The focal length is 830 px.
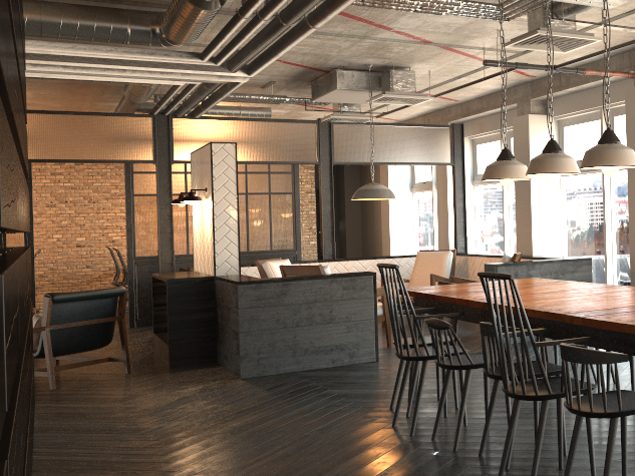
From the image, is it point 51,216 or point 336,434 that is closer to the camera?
point 336,434

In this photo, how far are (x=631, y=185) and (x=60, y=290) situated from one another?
10569mm

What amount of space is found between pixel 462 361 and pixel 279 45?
344cm

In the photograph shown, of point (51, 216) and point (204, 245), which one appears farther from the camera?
point (51, 216)

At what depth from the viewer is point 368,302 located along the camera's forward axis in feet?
26.5

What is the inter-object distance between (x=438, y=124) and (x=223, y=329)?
545 centimetres

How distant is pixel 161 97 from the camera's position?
37.5 ft

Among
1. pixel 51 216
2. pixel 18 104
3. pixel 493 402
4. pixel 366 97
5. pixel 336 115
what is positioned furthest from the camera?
pixel 51 216

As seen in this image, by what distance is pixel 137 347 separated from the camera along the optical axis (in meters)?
10.6

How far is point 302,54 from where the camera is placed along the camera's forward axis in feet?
31.1

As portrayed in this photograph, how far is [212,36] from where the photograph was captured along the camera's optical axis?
28.7 feet

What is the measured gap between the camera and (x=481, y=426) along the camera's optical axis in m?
5.19

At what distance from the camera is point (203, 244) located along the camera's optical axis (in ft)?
31.3

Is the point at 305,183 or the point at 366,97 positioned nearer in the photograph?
the point at 366,97

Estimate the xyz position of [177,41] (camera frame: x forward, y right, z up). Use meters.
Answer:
(7.35, -1.03, 1.55)

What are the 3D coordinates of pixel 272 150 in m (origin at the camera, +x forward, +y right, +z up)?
(12.14, -0.55, 1.17)

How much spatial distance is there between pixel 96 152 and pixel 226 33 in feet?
17.0

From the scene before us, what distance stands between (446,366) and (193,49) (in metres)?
5.66

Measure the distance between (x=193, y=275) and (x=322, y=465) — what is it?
4.79 m

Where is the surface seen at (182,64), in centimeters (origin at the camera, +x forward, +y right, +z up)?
(825, -111, 153)

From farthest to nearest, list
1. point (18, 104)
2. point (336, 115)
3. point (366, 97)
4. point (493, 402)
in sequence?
point (336, 115) → point (366, 97) → point (493, 402) → point (18, 104)

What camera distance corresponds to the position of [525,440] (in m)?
4.74

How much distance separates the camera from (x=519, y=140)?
11.2 metres
